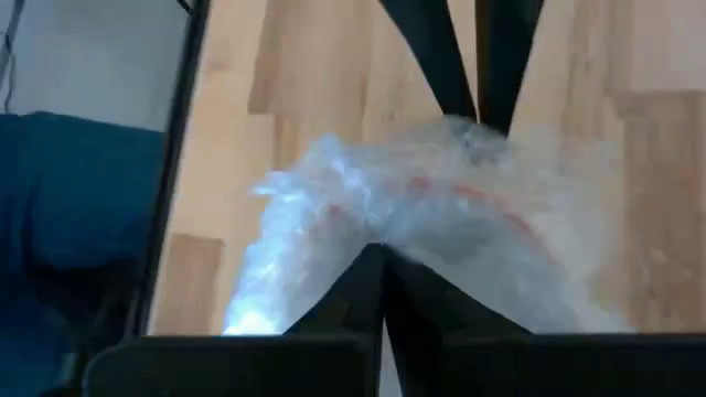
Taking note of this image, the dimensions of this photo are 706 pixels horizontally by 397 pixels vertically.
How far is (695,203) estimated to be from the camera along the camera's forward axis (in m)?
0.17

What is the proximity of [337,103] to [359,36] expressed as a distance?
5.0cm

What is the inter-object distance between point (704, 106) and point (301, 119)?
8.85 inches

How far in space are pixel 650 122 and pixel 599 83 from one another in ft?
0.11

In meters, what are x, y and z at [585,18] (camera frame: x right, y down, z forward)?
(0.135, -0.106, 0.205)

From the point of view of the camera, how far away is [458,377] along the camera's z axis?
0.05 meters

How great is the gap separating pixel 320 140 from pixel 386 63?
0.07 m

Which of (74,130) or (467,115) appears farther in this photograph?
(74,130)

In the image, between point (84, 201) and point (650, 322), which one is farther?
point (84, 201)

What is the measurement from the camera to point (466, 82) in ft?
0.34

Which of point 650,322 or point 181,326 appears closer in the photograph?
point 650,322

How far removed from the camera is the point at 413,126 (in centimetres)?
22.4

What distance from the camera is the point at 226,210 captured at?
0.25 metres

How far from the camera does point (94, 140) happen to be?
0.46 meters

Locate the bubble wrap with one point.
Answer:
(442, 243)

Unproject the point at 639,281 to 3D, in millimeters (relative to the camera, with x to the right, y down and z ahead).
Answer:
(142, 40, 175)

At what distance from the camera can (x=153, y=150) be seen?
0.47 metres

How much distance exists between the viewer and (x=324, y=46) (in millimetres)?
254
